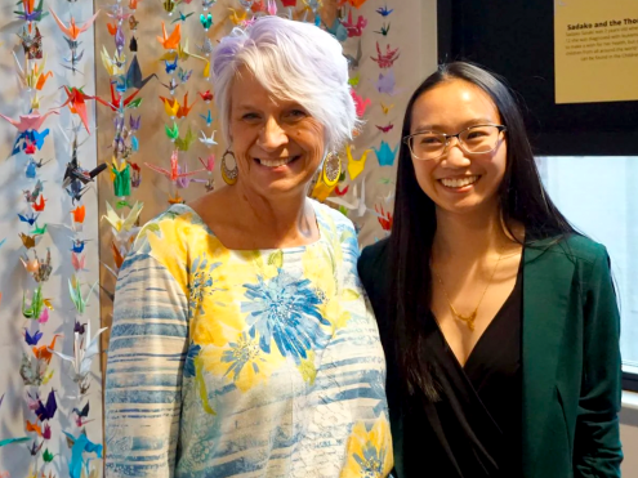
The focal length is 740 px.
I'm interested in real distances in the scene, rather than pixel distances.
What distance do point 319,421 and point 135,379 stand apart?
0.31 metres

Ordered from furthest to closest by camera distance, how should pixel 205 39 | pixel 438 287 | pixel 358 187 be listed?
pixel 358 187
pixel 205 39
pixel 438 287

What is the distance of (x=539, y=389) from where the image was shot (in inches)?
48.1

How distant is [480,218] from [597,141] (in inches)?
38.8

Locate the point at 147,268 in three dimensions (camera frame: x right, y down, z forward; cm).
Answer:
(-27, 5, 115)

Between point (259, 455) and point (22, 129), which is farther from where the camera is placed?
point (22, 129)

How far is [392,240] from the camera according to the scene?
143 cm

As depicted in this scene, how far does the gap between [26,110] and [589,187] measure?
1661 mm

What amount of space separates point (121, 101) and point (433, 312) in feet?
3.06

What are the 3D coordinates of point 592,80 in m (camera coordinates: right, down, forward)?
(0.79, -0.46, 2.17)

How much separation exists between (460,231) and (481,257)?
6cm

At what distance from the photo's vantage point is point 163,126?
1961mm

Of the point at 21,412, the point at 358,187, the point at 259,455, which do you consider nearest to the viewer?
the point at 259,455

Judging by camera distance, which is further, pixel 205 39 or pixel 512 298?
pixel 205 39

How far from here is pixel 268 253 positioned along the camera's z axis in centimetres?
128

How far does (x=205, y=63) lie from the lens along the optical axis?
203cm

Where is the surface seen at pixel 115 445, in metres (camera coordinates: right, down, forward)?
(-0.32, 0.32, 1.15)

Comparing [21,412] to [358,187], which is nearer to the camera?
[21,412]

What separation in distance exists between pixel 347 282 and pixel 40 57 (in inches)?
33.9

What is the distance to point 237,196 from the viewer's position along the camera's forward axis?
4.32 ft

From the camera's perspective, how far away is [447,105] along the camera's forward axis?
1281 mm

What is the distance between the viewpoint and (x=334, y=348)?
49.9 inches

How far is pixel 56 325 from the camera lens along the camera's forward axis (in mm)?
1740
